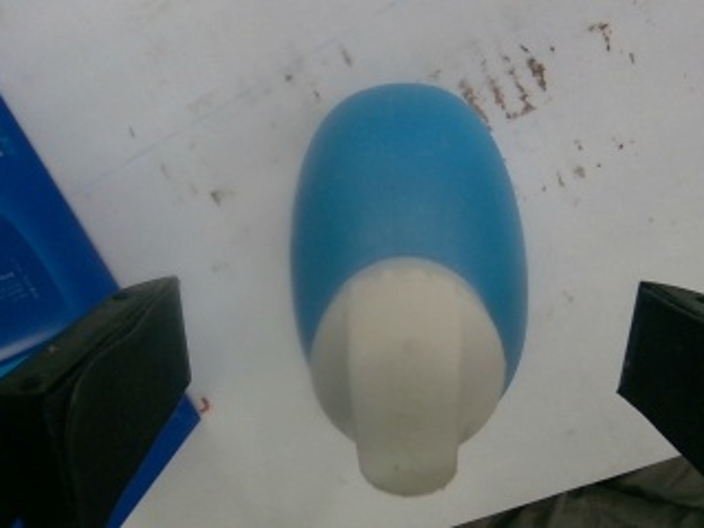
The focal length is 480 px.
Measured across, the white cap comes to 3.0 cm.
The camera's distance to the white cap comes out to 7.2 cm.
